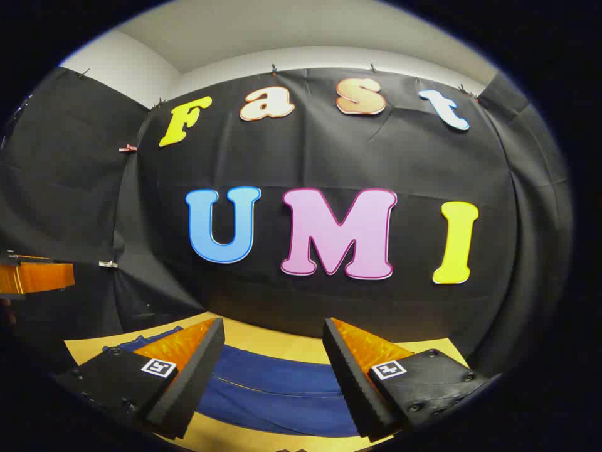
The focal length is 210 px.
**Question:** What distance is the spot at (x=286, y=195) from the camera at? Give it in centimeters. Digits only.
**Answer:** 62

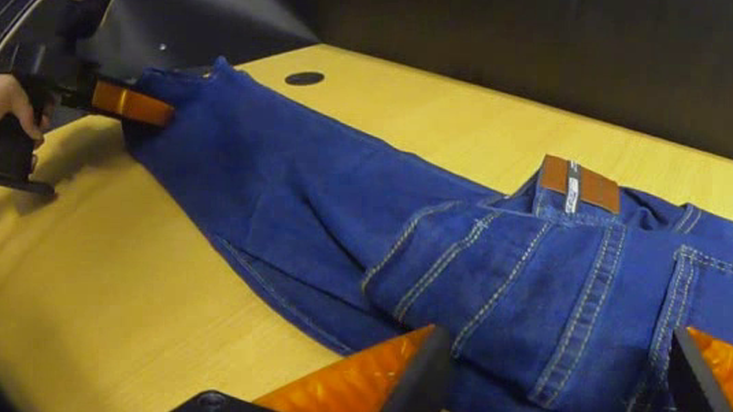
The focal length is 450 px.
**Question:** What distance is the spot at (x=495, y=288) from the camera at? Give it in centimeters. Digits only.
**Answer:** 19

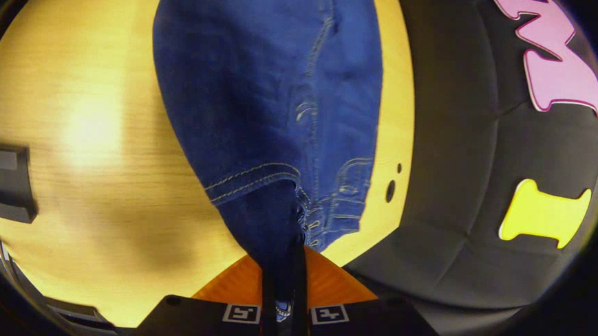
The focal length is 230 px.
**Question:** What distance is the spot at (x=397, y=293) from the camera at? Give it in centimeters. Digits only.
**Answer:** 52

